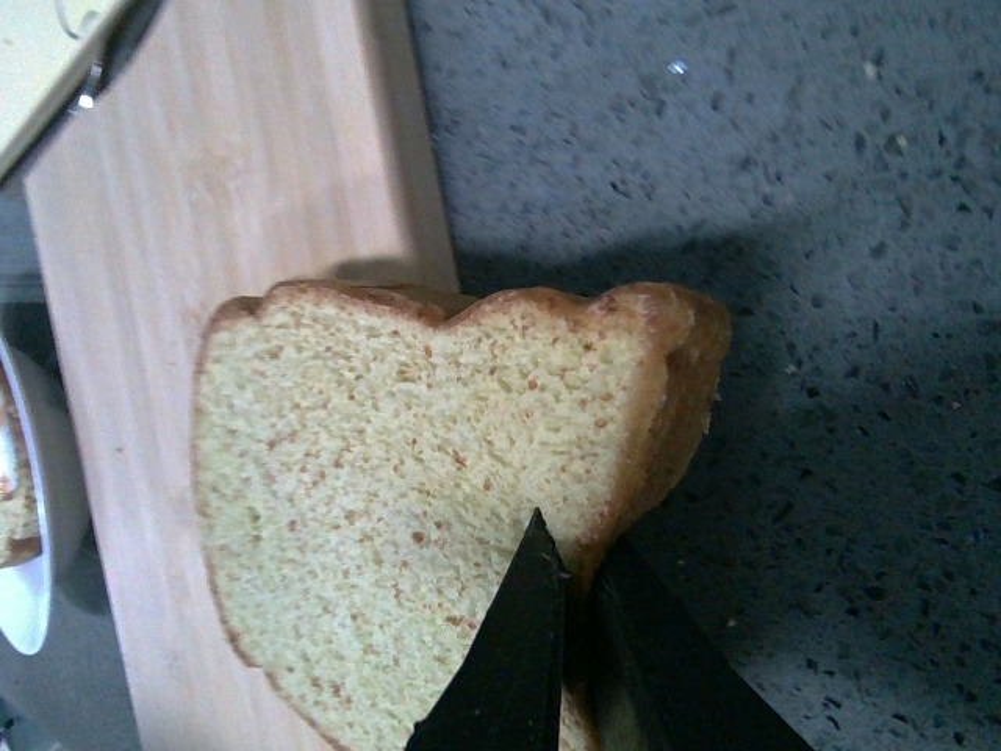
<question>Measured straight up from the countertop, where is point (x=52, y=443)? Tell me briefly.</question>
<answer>It's 2.1 cm up.</answer>
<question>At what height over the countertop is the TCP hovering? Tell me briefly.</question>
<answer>I'd estimate 3.1 cm.</answer>
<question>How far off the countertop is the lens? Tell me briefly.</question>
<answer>It's 11.1 cm up.</answer>
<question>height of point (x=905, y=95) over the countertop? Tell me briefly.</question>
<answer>Its height is 0.0 cm.</answer>
